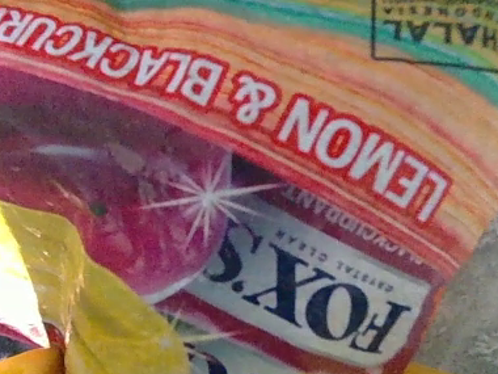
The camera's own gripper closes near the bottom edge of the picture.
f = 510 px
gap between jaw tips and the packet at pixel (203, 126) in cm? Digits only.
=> 5.4
